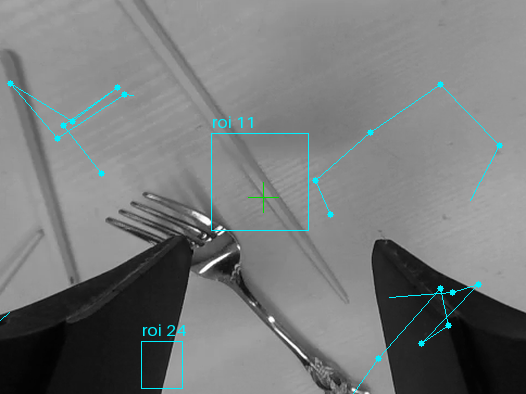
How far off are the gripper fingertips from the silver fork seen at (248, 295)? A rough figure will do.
about 7 cm
